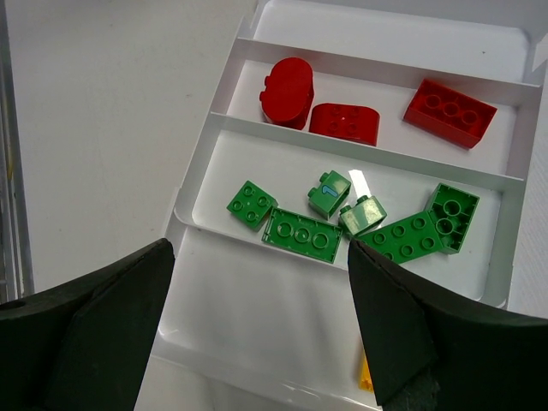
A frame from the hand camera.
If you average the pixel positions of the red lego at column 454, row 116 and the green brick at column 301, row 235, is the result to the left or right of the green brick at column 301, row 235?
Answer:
Right.
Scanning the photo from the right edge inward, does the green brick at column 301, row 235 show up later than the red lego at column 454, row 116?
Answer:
Yes.
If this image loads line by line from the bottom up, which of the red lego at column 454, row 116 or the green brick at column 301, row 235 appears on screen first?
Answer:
The green brick.
